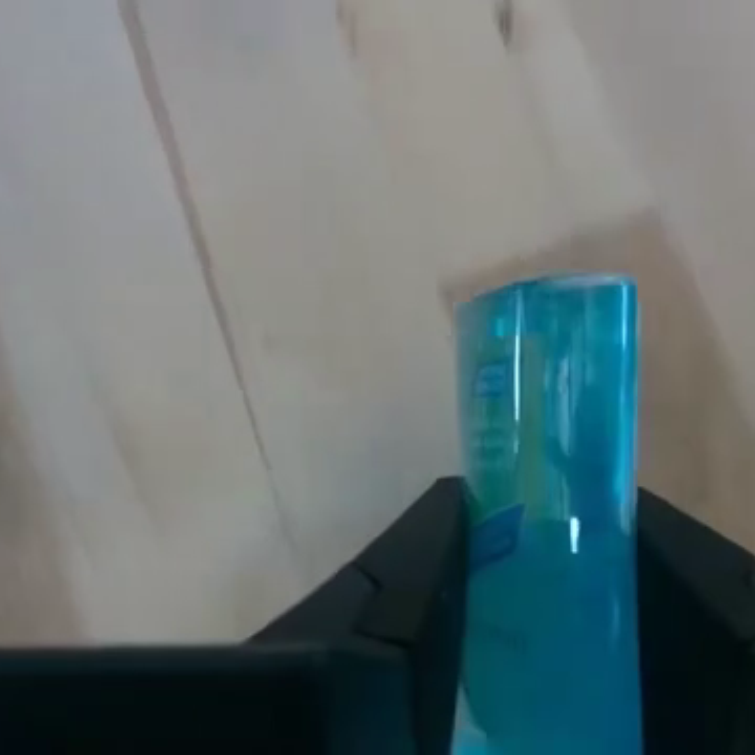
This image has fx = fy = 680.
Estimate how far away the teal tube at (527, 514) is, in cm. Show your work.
True size ≈ 2.1 cm
Edges: (468, 514), (634, 514)
Size in the image = 634 − 468 = 166 px
Depth = focal length × true size / size in the image = 680 × 2.1 / 166 = 8.6 cm
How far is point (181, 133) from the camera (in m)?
0.143
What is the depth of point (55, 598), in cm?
12.9
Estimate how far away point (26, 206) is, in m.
0.142
